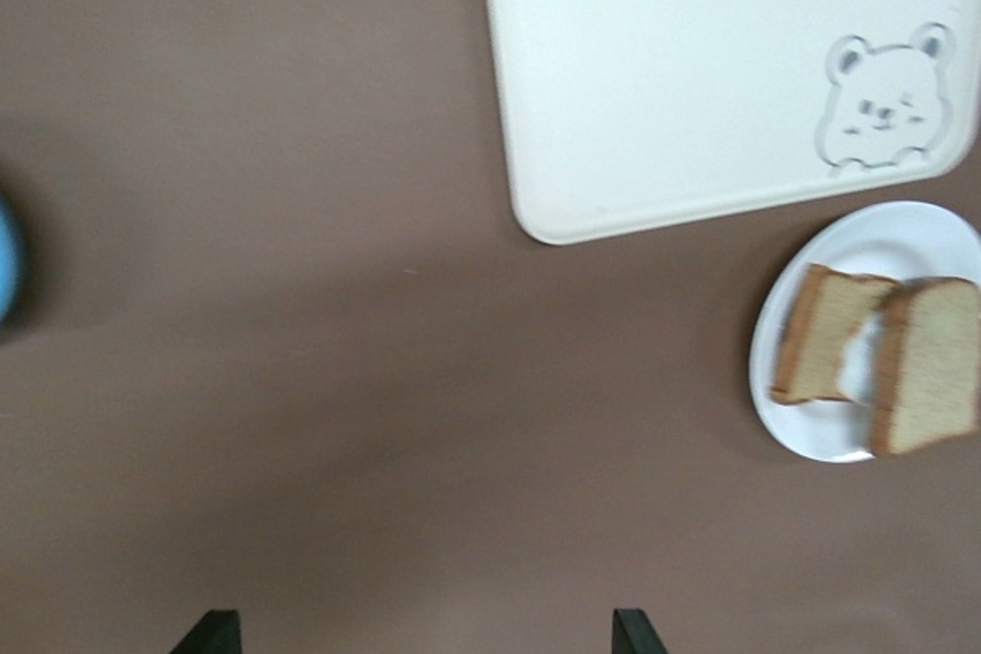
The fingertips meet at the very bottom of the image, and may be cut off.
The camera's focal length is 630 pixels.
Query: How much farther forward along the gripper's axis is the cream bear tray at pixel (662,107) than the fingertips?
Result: ~30.6 cm.
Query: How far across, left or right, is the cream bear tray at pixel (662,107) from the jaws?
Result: Right: 15.0 cm.
